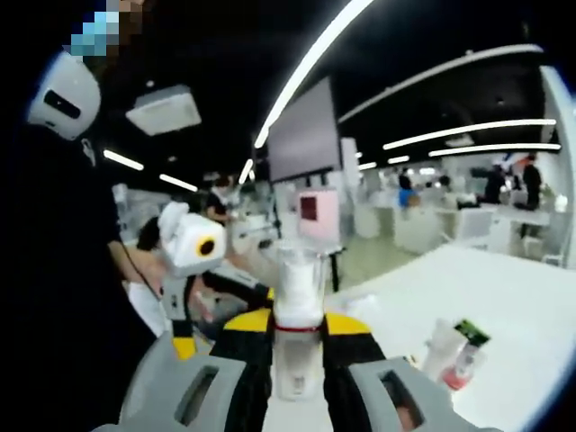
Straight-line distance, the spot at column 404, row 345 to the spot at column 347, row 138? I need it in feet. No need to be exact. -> Approximately 17 feet
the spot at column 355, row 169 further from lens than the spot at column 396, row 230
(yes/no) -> Yes
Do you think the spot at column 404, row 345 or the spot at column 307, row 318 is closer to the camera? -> The spot at column 307, row 318
